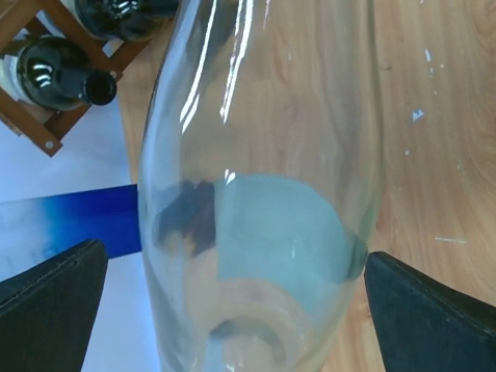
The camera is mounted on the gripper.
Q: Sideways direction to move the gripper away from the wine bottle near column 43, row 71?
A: Right.
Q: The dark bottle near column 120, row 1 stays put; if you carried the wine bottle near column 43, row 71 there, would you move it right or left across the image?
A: Right.
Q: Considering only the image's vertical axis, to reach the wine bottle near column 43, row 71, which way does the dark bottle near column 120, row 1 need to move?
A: Down.
